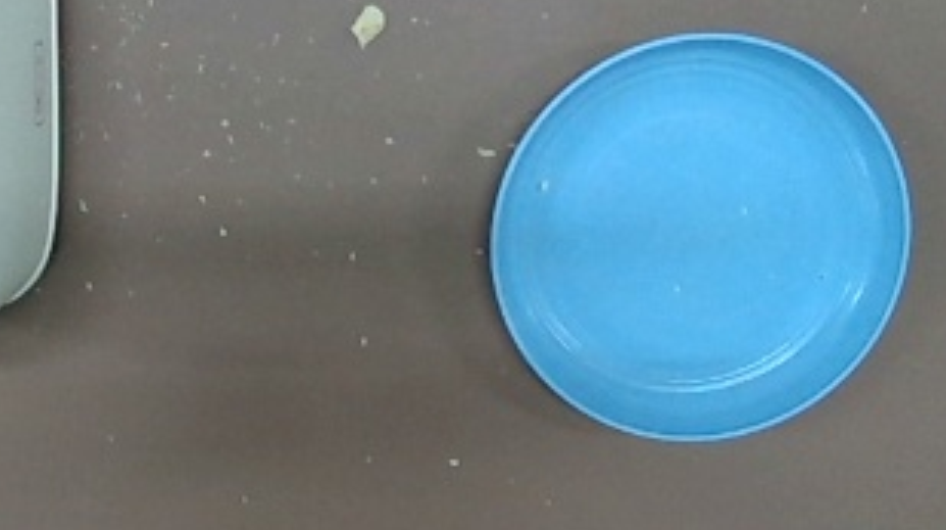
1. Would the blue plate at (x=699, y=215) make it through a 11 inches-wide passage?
Yes
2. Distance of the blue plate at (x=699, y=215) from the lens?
The camera is 22.6 inches from the blue plate at (x=699, y=215).
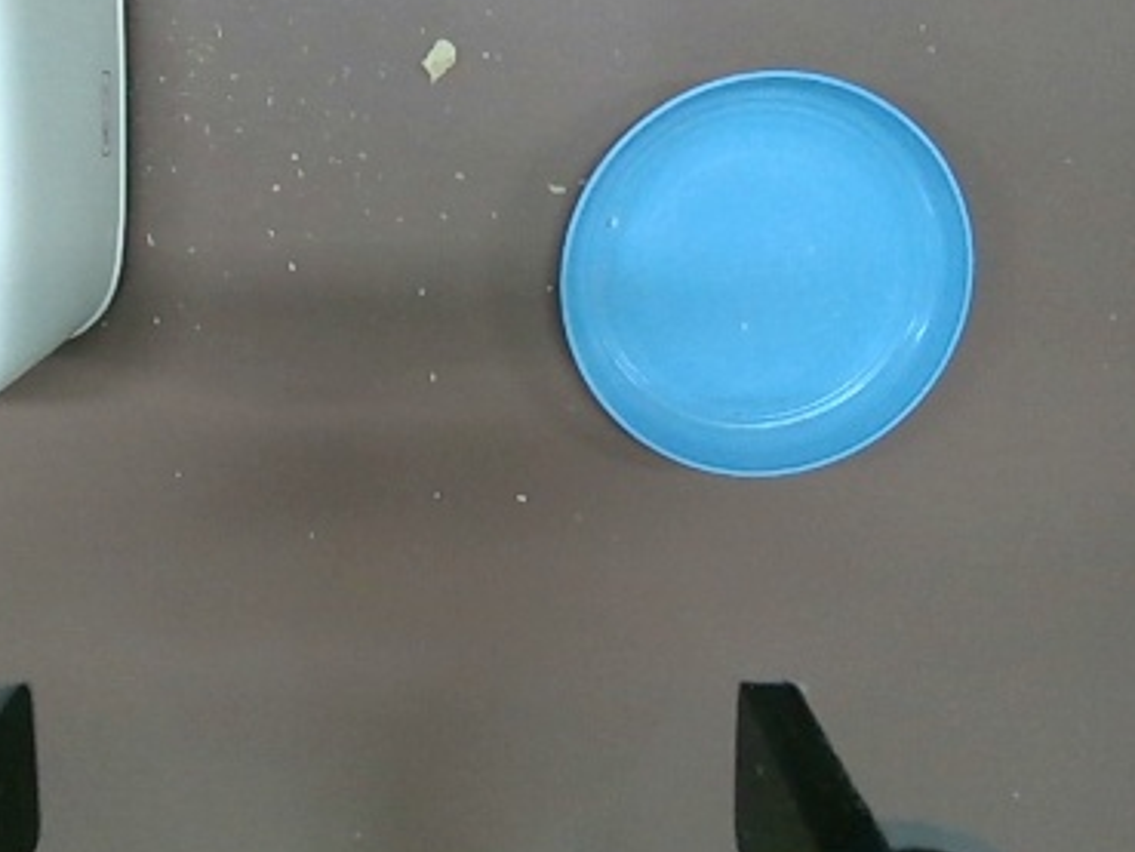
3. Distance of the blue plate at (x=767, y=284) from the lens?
The camera is 23.1 inches from the blue plate at (x=767, y=284).
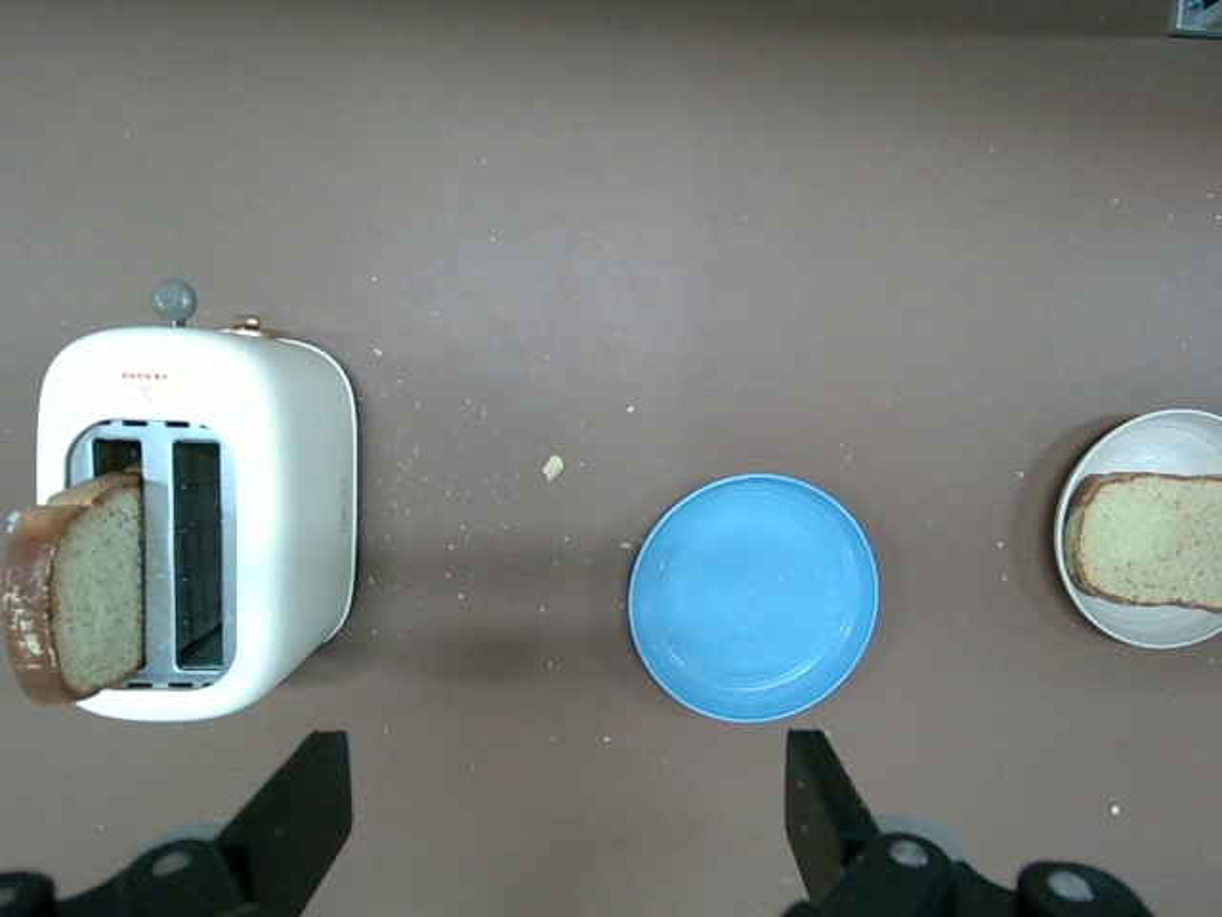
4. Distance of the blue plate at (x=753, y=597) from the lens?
The camera is 23.3 inches from the blue plate at (x=753, y=597).
